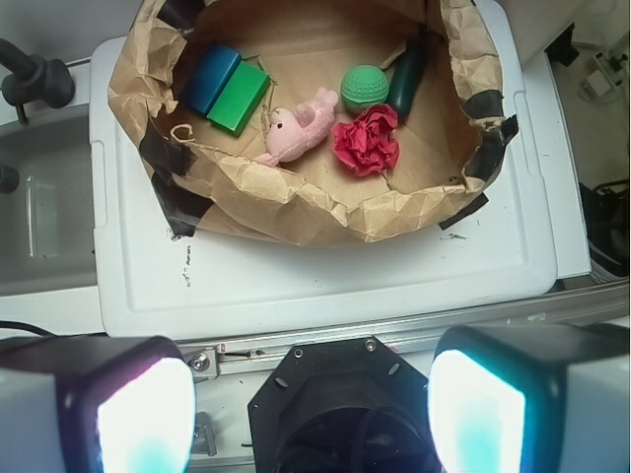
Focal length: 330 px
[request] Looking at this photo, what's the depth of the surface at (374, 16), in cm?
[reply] 28.7 cm.
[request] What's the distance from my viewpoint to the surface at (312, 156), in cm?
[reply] 28.7 cm.
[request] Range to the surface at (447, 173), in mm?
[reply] 277 mm.
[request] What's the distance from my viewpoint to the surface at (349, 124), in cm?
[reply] 27.7 cm.
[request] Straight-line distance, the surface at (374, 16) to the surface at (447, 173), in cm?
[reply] 16.1 cm.
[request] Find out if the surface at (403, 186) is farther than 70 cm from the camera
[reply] No.
